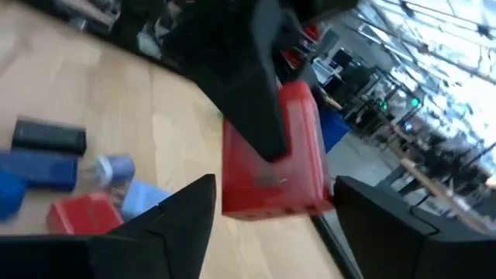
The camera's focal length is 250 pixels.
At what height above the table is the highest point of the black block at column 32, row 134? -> 19 mm
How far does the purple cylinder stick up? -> 31 mm
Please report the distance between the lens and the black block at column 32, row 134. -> 250 mm
